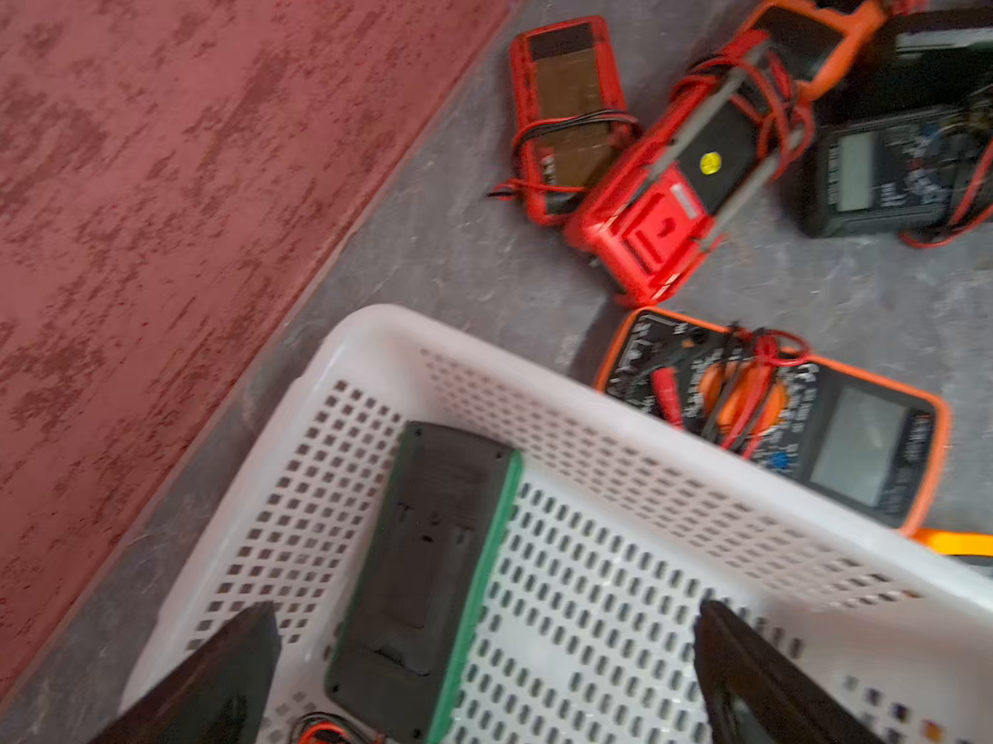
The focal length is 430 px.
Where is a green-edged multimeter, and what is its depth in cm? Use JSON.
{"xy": [423, 583], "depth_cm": 26.3}
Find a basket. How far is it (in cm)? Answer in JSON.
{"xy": [391, 326], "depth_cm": 24.8}
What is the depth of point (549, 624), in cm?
27.5
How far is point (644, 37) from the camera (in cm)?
39.4
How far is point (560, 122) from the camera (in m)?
0.331
